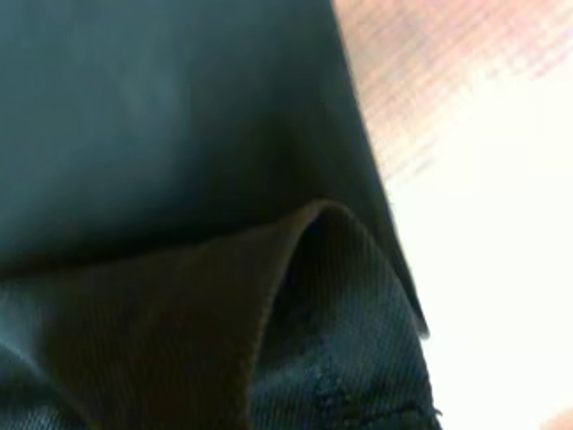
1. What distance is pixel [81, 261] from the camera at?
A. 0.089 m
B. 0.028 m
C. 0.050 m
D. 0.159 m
D
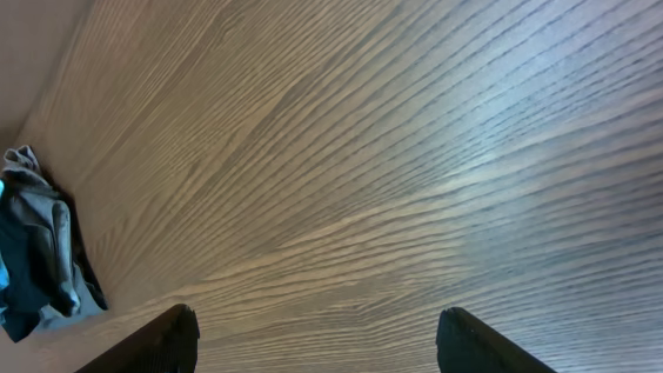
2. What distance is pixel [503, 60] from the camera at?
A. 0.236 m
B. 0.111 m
A
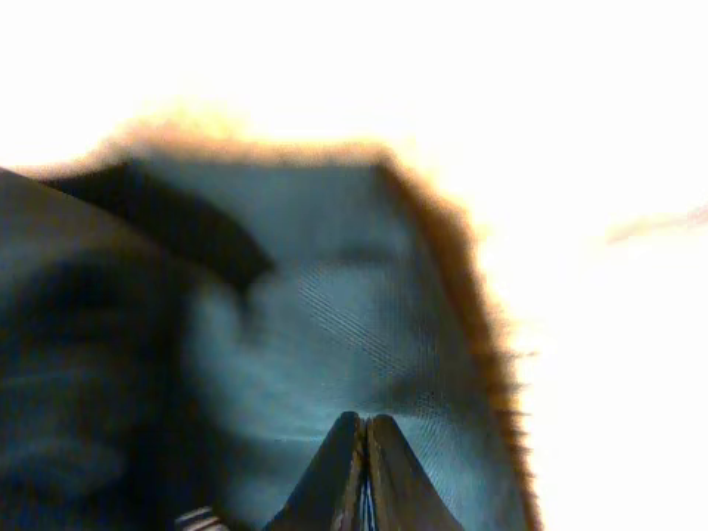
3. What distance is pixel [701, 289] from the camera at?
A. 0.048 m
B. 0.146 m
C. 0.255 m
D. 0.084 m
D
